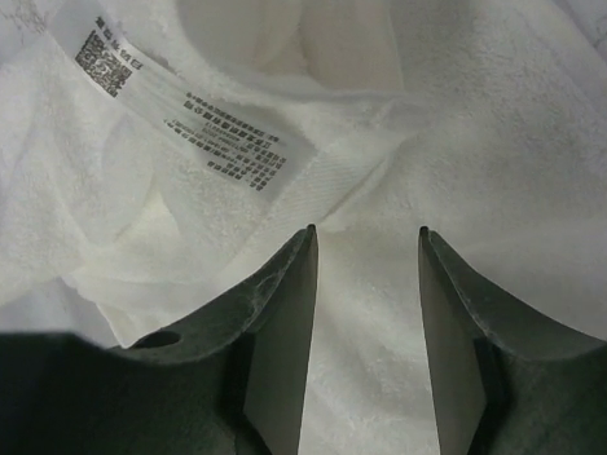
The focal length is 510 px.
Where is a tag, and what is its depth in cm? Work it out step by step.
Location: (229, 141)
Opposite edges: (56, 14), (288, 179)
Apparent size = sqrt((288 - 56)^2 + (179 - 14)^2) = 285 px
Physical size ≈ 7.9 cm
Depth = focal length * physical size / apparent size = 510 * 7.9 / 285 = 14.1 cm
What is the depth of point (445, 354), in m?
0.10
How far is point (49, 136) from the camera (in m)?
0.27
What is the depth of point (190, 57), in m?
0.11
